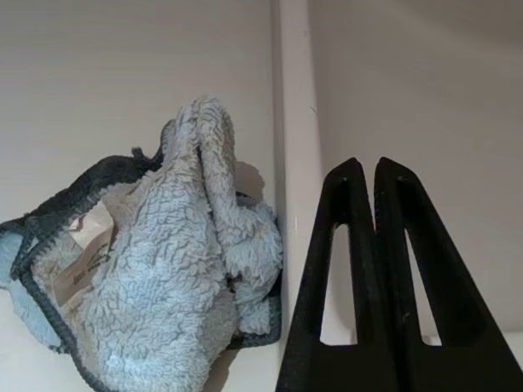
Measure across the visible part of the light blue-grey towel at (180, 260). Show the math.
Actual size: about 11.7 cm
Endpoints: (46, 347), (267, 204)
Size in pixels = sqrt((267 - 46)^2 + (347 - 204)^2) = 263 px
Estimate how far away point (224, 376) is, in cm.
24.2
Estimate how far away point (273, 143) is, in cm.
32.4
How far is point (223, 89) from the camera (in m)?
0.351
